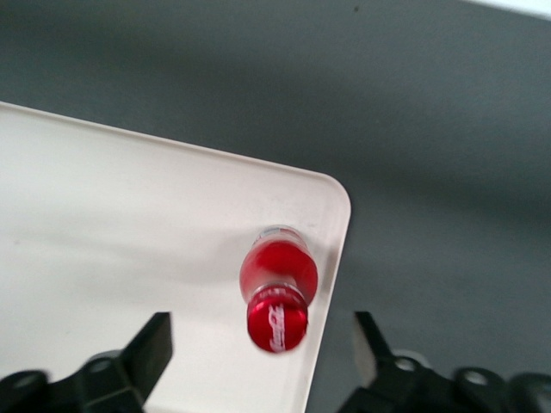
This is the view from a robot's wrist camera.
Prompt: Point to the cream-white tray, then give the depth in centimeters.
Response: (130, 223), 31.7 centimetres

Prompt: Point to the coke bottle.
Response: (276, 288)

